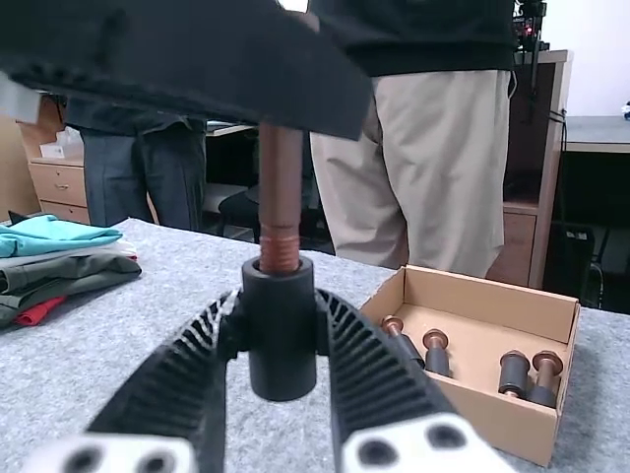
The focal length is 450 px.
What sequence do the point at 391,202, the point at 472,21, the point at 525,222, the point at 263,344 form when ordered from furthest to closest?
1. the point at 525,222
2. the point at 391,202
3. the point at 472,21
4. the point at 263,344

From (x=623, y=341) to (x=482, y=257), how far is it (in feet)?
1.133

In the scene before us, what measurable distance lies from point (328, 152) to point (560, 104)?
0.516 metres

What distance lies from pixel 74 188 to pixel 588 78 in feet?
7.386

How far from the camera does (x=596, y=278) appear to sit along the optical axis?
1365mm

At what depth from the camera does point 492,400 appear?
0.881 ft

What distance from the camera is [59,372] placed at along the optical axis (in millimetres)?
381

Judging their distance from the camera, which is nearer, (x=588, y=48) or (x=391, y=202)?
(x=391, y=202)

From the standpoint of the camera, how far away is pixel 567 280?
125.3 centimetres

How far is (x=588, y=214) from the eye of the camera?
1300mm

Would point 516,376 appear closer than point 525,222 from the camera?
Yes

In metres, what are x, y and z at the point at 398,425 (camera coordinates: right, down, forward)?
(0.016, 0.035, 0.080)

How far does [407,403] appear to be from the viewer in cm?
8.7

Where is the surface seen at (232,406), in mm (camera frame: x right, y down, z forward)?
(-57, 129, 330)

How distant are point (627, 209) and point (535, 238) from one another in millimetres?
468

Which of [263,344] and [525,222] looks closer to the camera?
[263,344]

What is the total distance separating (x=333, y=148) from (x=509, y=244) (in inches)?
21.67

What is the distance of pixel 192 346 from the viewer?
0.103 meters

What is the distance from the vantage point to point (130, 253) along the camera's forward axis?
0.565 metres

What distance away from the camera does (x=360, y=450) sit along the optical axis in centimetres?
7.6

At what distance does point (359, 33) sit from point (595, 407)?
1.728 feet

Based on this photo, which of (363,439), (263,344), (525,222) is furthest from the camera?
(525,222)

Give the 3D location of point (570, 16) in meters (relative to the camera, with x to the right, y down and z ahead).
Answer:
(0.812, -0.669, 1.392)
